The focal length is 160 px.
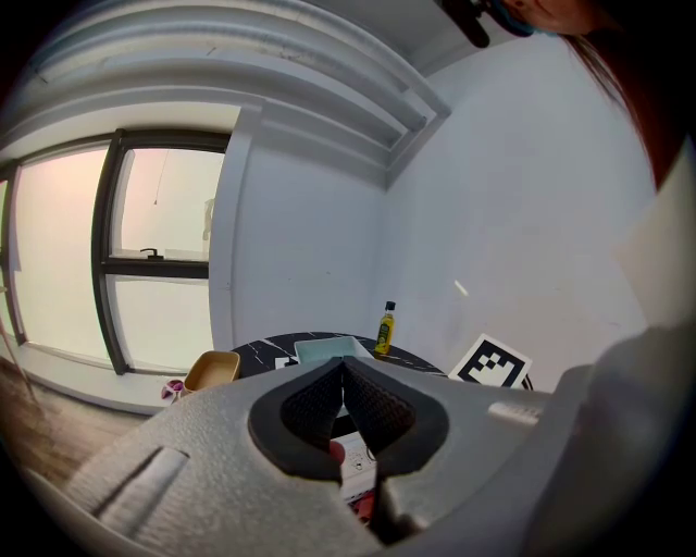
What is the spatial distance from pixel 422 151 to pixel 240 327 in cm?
152.4

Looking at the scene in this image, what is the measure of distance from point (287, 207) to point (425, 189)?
0.802 metres

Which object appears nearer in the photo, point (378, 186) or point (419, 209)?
point (419, 209)

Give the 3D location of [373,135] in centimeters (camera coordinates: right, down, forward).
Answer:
(19.5, -105.0, 98.9)

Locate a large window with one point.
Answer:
(164, 262)

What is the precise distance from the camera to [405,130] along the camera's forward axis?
0.923m

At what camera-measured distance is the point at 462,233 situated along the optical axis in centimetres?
68.8

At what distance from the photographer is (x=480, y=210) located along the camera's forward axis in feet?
2.001

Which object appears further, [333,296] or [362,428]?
[333,296]

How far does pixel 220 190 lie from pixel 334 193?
623 mm

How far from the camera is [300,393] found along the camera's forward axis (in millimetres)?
61

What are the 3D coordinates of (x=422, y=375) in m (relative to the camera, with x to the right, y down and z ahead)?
(0.038, 0.050, 0.071)

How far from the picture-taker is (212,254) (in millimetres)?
645

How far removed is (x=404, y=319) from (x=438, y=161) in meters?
0.976

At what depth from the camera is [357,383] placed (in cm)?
8.0

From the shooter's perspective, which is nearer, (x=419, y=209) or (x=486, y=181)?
(x=486, y=181)

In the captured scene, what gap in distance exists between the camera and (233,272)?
73.0 centimetres

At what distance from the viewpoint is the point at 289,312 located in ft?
3.009
